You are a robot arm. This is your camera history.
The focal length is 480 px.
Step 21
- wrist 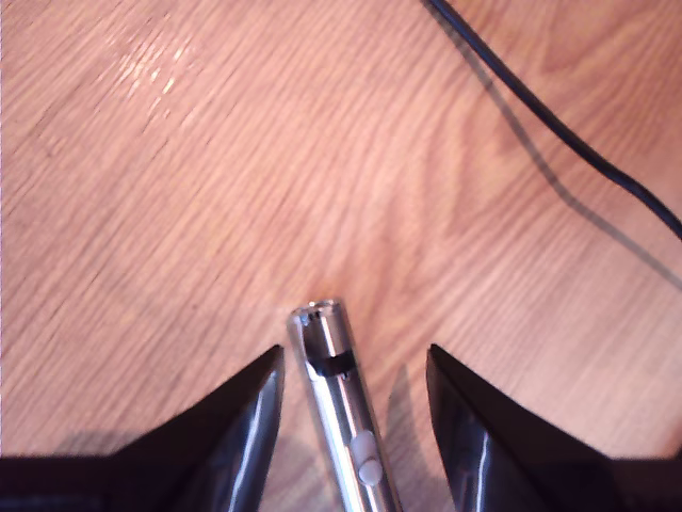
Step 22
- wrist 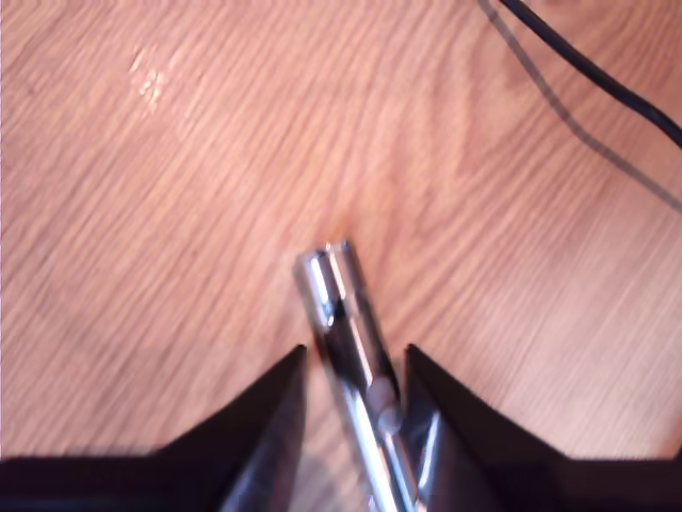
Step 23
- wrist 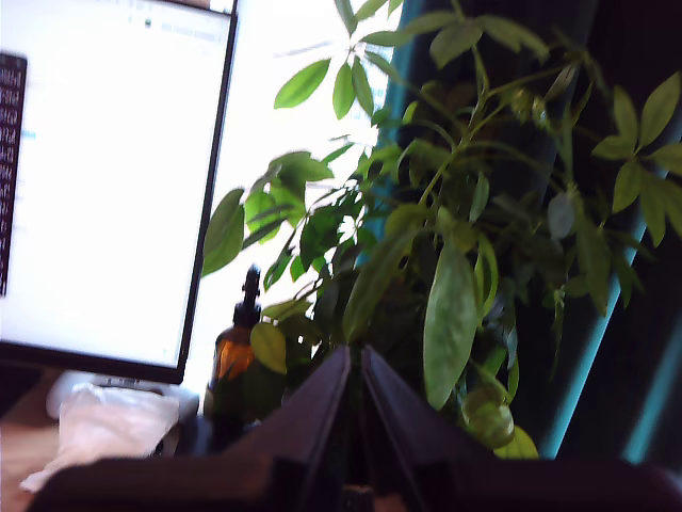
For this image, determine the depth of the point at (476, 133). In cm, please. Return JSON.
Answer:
{"answer_cm": 45.0}
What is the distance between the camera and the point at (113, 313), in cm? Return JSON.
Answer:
{"answer_cm": 43.2}
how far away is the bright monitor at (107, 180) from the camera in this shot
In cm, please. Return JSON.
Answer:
{"answer_cm": 40.9}
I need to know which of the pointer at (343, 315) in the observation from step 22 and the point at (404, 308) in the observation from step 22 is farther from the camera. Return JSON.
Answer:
{"answer": "point at (404, 308) in the observation from step 22"}
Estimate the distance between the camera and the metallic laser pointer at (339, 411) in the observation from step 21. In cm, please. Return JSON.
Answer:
{"answer_cm": 13.8}
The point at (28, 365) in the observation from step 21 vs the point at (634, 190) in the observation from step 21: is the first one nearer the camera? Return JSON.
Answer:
{"answer": true}
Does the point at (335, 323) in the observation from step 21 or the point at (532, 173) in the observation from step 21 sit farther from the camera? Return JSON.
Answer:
{"answer": "point at (532, 173) in the observation from step 21"}
